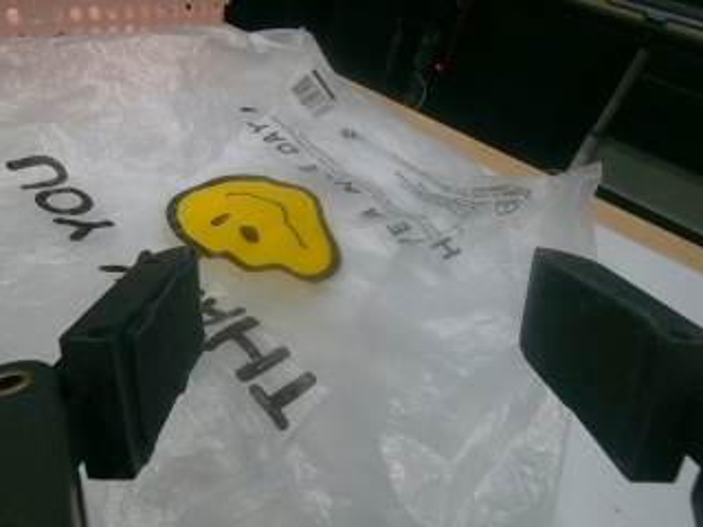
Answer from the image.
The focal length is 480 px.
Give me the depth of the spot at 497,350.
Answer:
24.6 cm
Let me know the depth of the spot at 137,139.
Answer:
33.3 cm
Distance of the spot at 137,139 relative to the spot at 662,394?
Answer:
34.6 cm
